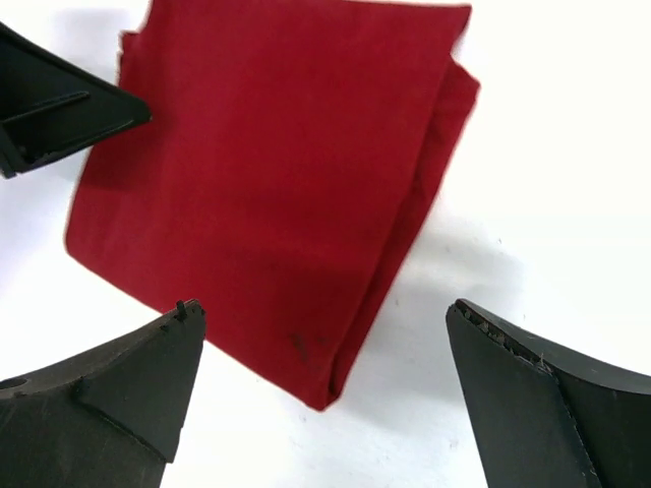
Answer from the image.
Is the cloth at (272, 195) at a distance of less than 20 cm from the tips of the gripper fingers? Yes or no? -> yes
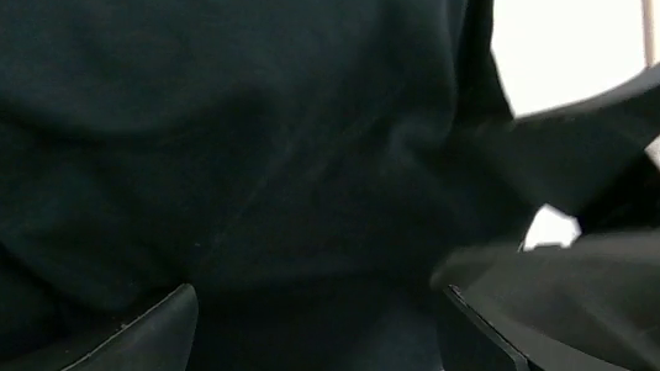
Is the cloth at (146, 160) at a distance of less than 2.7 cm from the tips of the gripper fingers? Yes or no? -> no
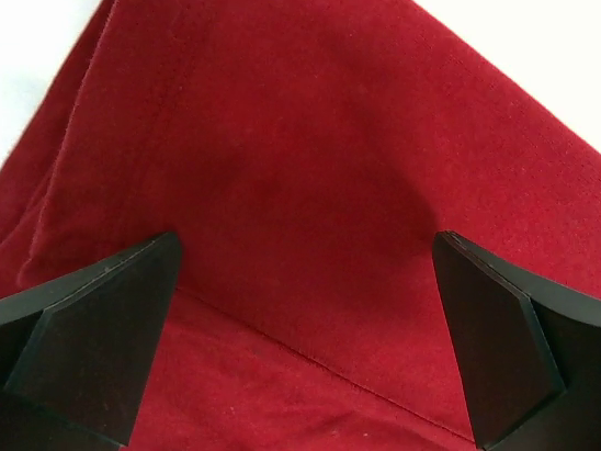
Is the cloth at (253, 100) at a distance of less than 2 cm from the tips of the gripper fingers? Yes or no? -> no
